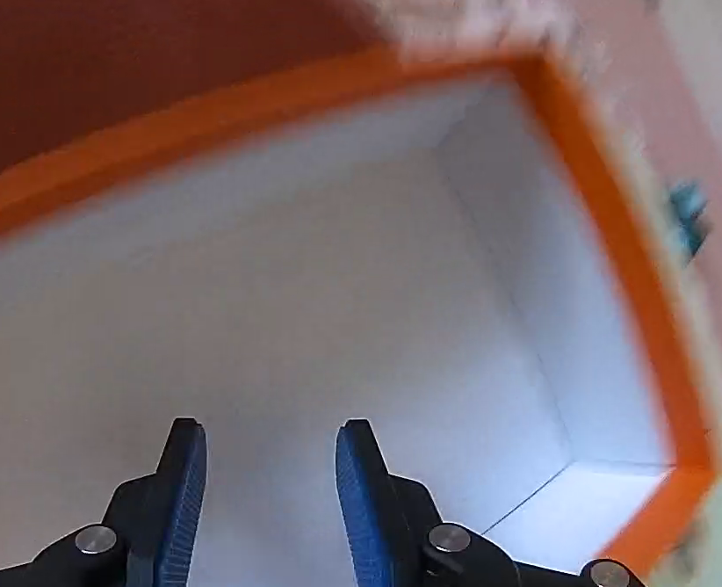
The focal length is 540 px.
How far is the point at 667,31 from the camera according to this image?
24.25 inches

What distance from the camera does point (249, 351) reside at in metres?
0.149

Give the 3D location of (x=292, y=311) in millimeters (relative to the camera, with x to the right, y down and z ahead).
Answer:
(-20, 5, 156)

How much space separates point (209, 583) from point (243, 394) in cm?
5.8

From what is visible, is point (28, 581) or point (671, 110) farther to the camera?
point (671, 110)

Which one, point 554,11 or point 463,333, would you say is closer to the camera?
point 463,333

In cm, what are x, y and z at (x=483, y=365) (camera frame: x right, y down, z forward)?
(4.1, 2.3, 17.4)

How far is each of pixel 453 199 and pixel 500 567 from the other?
4.98 inches

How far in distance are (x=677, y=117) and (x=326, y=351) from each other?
627 mm

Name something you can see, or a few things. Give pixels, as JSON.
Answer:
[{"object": "orange box", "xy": [603, 203]}]

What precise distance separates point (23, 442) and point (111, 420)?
0.087 ft

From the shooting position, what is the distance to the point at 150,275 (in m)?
0.143

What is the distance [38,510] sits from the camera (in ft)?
0.386

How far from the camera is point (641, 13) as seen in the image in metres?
0.589

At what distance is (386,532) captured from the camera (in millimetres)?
82

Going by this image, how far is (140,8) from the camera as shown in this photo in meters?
0.150

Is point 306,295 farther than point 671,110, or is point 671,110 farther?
point 671,110

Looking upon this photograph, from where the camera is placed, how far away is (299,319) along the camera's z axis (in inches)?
6.17
